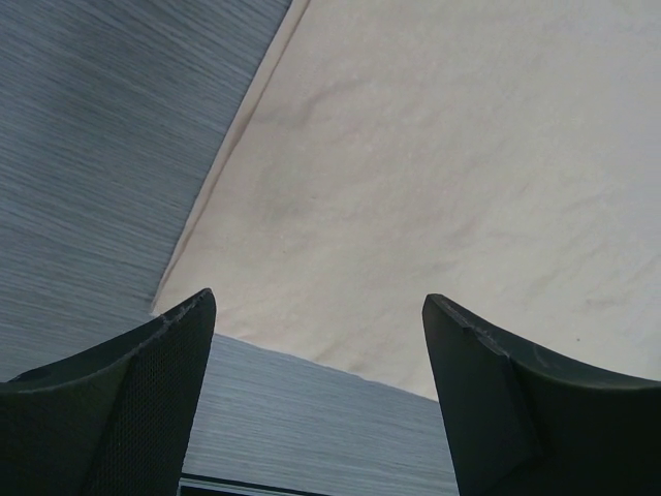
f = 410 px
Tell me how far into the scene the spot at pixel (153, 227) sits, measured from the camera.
approx. 243 millimetres
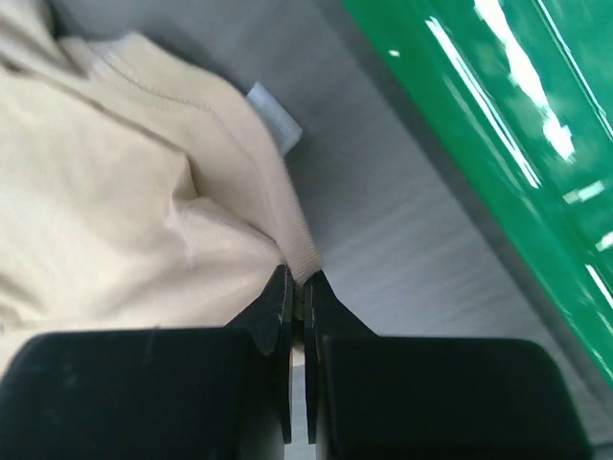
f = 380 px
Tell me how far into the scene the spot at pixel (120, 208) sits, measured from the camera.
approx. 190 millimetres
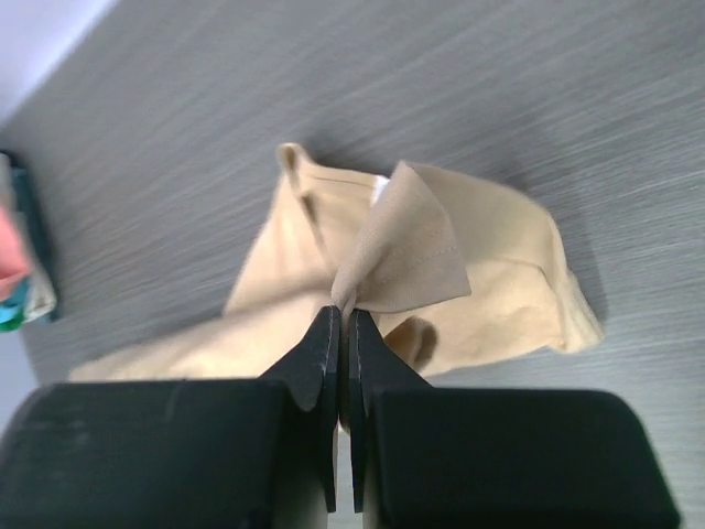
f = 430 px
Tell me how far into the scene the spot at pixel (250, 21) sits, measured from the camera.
approx. 353 millimetres
